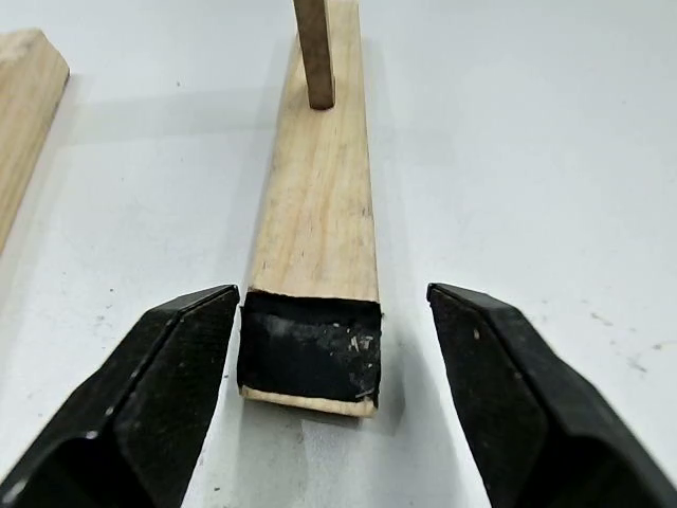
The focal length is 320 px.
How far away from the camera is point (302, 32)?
11.8 cm

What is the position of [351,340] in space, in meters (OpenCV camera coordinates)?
(0.004, 0.019, 0.091)

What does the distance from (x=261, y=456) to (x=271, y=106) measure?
157 millimetres

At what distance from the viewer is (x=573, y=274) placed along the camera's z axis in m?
0.118

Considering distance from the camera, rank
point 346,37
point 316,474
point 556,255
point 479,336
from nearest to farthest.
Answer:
point 479,336 → point 316,474 → point 556,255 → point 346,37

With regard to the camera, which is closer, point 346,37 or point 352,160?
point 352,160

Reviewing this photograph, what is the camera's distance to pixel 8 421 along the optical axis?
100mm

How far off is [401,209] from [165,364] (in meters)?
0.104

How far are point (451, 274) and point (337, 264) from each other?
0.155 ft

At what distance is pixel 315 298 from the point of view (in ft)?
0.311

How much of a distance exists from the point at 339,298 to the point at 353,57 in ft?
0.429

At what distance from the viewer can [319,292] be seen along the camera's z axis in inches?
3.76

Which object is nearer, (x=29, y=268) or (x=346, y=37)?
(x=29, y=268)

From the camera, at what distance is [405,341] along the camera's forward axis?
0.358ft

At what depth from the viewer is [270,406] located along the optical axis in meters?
0.101

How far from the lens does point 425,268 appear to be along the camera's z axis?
4.80 inches

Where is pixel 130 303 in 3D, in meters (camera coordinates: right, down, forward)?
(-0.076, 0.011, 0.119)

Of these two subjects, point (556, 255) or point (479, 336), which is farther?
point (556, 255)

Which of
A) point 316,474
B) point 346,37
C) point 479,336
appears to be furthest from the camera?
point 346,37

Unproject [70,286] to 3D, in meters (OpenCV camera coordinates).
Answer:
(-0.101, 0.005, 0.122)

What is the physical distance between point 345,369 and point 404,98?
0.145 metres

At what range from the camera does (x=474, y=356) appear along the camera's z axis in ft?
0.236

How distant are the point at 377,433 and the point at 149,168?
147 millimetres
